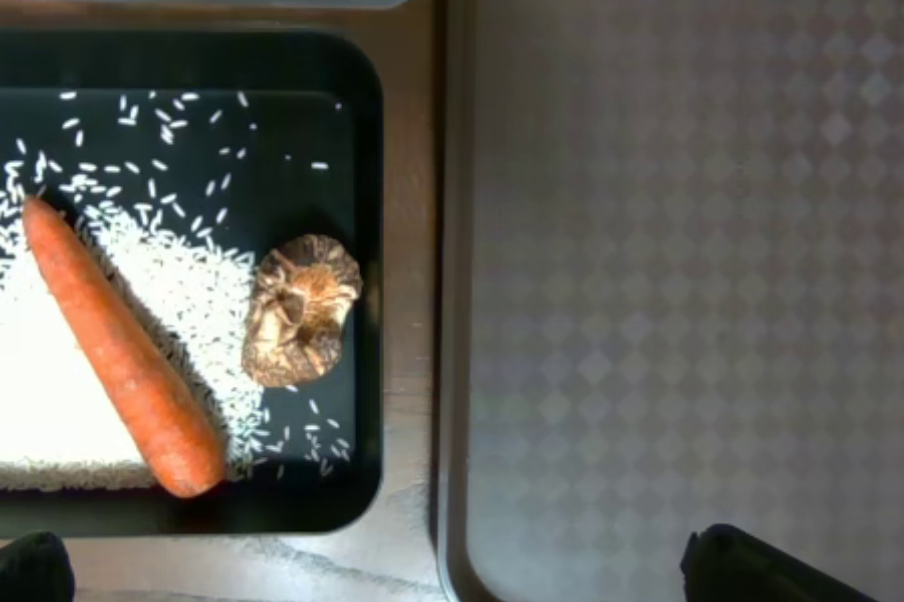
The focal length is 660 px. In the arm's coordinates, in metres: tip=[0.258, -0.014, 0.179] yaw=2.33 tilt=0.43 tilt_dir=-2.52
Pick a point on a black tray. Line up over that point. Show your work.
Black tray: pixel (302, 63)
Going straight down, the gripper lands at: (349, 398)
Gap right in the picture ≈ -0.021 m
Gap up in the picture ≈ 0.138 m
Picture right, in the arm's axes = (cos(yaw), sin(yaw)) = (cos(2.33), sin(2.33)) = (-0.688, 0.725)
Picture up, in the arm's axes = (-sin(yaw), cos(yaw)) = (-0.725, -0.688)
Move = gap right · picture right + gap up · picture up = -0.021 · (-0.688, 0.725) + 0.138 · (-0.725, -0.688) = (-0.086, -0.110) m
Goal = tip + move = (0.258, -0.014) + (-0.086, -0.110) = (0.172, -0.124) m
Length of the move = √((-0.086)² + (-0.110)²) = 0.140 m
Lined up to begin with (within 0.02 m)? 0.140 ≥ 0.02, so no
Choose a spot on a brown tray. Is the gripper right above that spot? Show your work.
Brown tray: pixel (730, 233)
Going straight down, the gripper lands at: (349, 398)
Gap right in the picture ≈ 0.168 m
Gap up in the picture ≈ 0.074 m
Picture right, in the arm's axes = (cos(yaw), sin(yaw)) = (cos(2.33), sin(2.33)) = (-0.688, 0.725)
Picture up, in the arm's axes = (-sin(yaw), cos(yaw)) = (-0.725, -0.688)
Move = gap right · picture right + gap up · picture up = 0.168 · (-0.688, 0.725) + 0.074 · (-0.725, -0.688) = (-0.169, 0.071) m
Goal = tip + move = (0.258, -0.014) + (-0.169, 0.071) = (0.089, 0.057) m
Length of the move = √((-0.169)² + 0.071²) = 0.183 m
Lined up (within 0.02 m)? 0.183 ≥ 0.02, so no
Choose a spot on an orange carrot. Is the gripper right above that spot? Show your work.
Orange carrot: pixel (177, 440)
Going straight down, the gripper lands at: (349, 398)
Gap right in the picture ≈ -0.066 m
Gap up in the picture ≈ -0.013 m
Picture right, in the arm's axes = (cos(yaw), sin(yaw)) = (cos(2.33), sin(2.33)) = (-0.688, 0.725)
Picture up, in the arm's axes = (-sin(yaw), cos(yaw)) = (-0.725, -0.688)
Move = gap right · picture right + gap up · picture up = -0.066 · (-0.688, 0.725) + (-0.013) · (-0.725, -0.688) = (0.055, -0.039) m
Goal = tip + move = (0.258, -0.014) + (0.055, -0.039) = (0.313, -0.053) m
Length of the move = √(0.055² + (-0.039)²) = 0.067 m
Lined up (within 0.02 m)? 0.067 ≥ 0.02, so no
